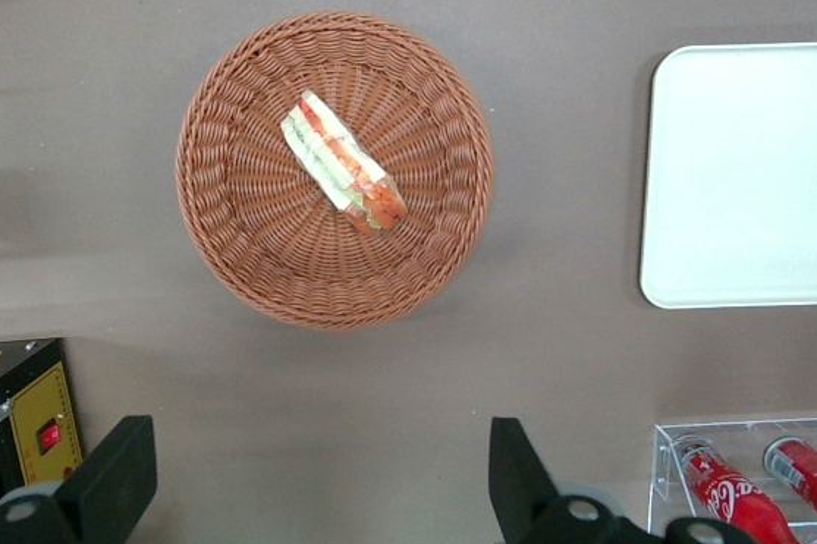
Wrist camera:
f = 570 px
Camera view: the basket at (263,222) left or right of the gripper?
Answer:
Left, judging by the image.
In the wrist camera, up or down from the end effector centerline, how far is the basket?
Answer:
Should be 0.005 m up.
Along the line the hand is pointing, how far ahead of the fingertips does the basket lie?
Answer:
About 0.418 m, forward only.
